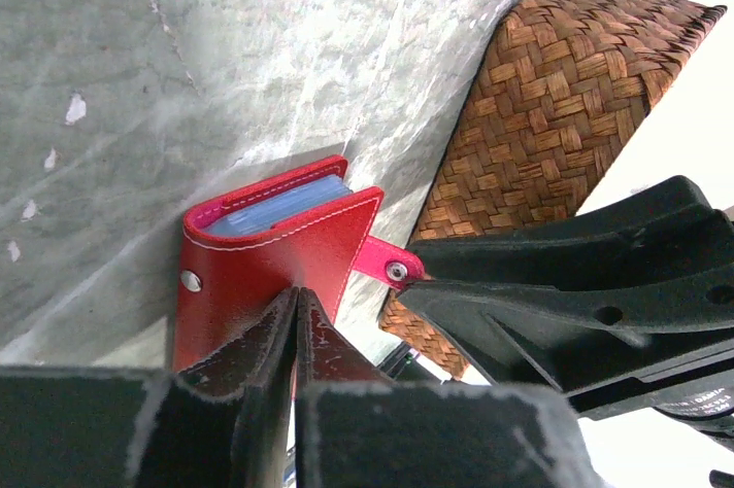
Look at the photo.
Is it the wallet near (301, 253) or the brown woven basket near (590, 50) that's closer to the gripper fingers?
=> The wallet.
